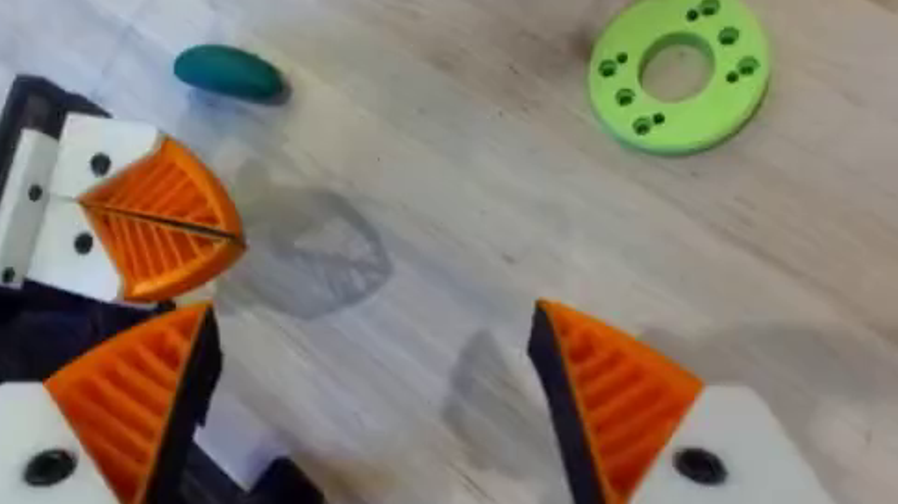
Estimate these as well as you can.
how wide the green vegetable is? 33 mm
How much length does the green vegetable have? 84 mm
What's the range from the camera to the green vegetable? 461 mm
